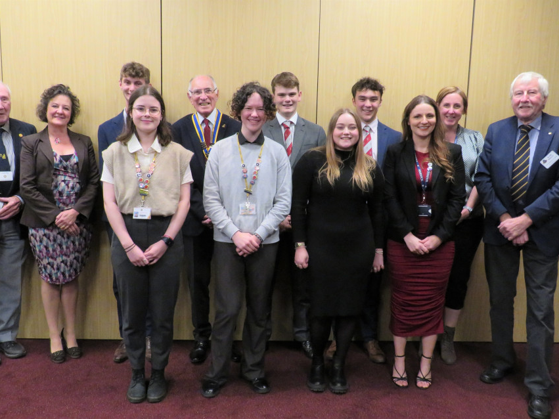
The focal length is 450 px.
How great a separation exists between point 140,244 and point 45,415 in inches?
42.9

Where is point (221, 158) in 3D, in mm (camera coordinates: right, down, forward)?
(-340, -295, 2613)

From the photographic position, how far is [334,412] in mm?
2611

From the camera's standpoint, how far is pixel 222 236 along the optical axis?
263 centimetres

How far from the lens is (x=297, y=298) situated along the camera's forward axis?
3360 millimetres

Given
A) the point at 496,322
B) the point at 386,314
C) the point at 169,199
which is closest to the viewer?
the point at 169,199

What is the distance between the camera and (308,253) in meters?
2.71

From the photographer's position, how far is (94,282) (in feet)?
11.6

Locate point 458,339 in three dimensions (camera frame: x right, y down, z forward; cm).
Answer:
(146, 106, 375)

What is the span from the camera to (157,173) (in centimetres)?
251

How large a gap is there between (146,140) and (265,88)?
749mm

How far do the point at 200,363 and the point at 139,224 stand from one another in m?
1.23

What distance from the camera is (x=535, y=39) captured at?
3.50m

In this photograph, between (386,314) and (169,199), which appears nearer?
(169,199)

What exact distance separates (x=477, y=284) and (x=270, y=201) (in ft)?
6.84

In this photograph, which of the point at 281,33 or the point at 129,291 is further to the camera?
the point at 281,33

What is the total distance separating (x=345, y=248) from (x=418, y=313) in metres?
0.68

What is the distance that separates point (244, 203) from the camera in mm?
2588

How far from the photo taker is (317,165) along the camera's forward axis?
2.66 m

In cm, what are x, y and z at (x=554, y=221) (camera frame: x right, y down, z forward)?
(163, 7, 276)

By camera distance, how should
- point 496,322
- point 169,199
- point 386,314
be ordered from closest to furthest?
point 169,199, point 496,322, point 386,314

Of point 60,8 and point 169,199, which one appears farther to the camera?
point 60,8

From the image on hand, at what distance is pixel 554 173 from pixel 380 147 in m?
1.05
